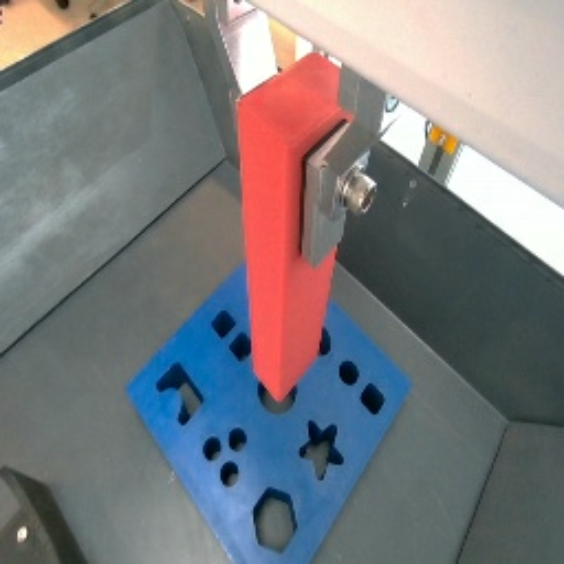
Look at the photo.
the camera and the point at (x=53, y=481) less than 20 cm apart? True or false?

False.

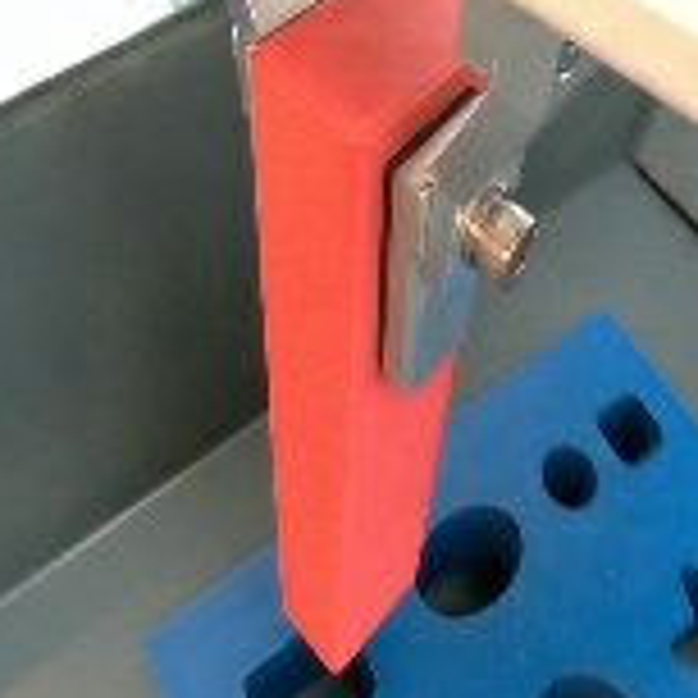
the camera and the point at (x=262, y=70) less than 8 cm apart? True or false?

False.

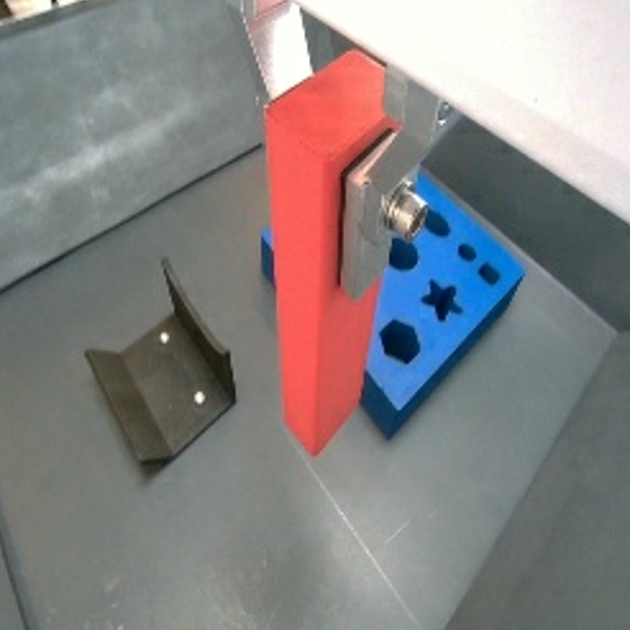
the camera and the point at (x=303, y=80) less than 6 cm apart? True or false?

False.

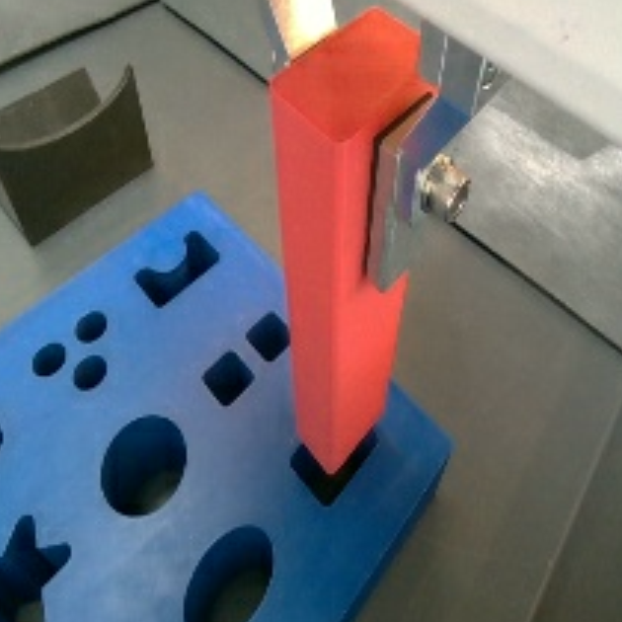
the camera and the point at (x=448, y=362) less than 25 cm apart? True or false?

False.

